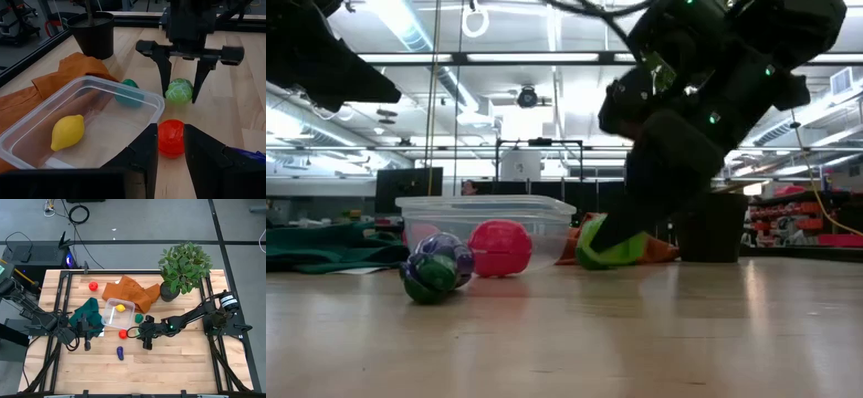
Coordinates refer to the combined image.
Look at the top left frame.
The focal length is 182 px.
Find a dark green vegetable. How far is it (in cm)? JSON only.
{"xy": [128, 93], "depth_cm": 28.7}
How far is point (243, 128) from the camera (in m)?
0.306
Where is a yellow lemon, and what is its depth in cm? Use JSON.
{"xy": [67, 132], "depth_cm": 26.5}
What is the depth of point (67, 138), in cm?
26.4
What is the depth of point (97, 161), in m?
0.270
